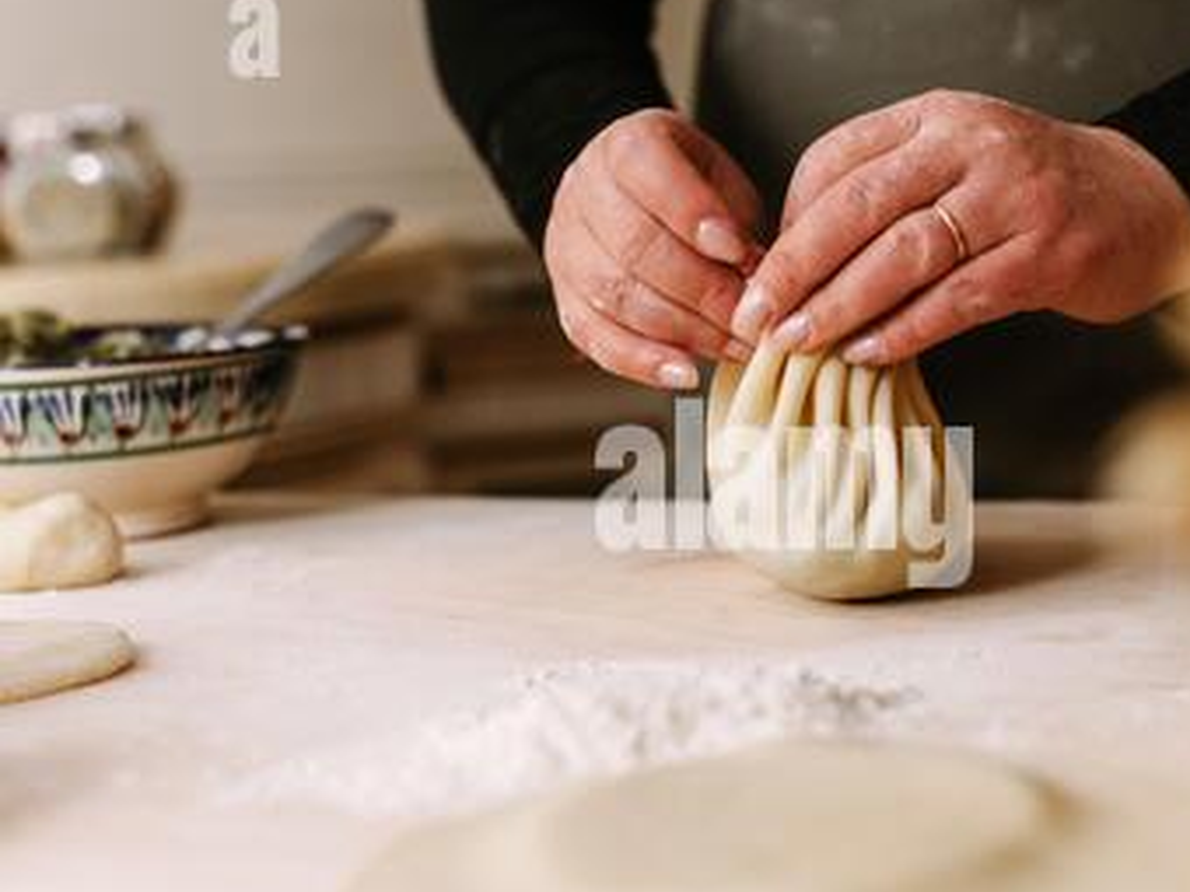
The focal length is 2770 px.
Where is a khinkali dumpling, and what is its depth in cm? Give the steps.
Pixel: (834, 477)
Opposite edges: (712, 386), (967, 571)
Apparent size = √((967 - 712)² + (571 - 386)²) = 315 px
Real size ≈ 8.4 cm
Depth = focal length × real size / apparent size = 2770 × 8.4 / 315 = 73.9 cm
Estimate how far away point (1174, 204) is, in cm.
76.7
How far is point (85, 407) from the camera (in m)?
0.829
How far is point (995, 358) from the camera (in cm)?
93.3
